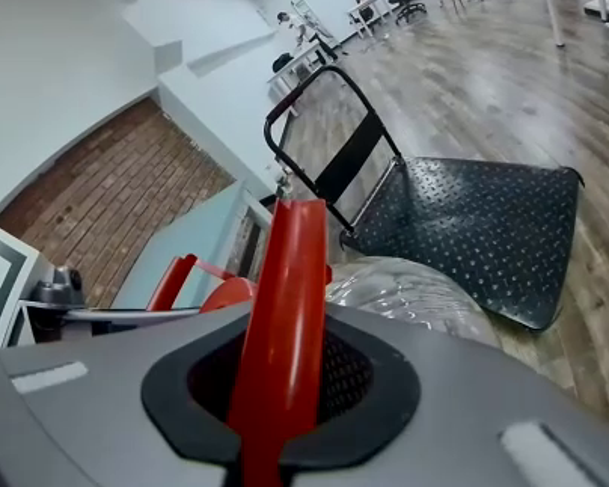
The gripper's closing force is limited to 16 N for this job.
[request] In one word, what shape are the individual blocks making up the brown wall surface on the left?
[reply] Rectangular
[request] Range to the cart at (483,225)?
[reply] Approx. 2.3 ft.
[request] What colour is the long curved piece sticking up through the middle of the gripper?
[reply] It is red.
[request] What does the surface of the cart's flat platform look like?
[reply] It is covered in a repeating pattern of small raised marks.
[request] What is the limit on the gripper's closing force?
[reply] 16 N
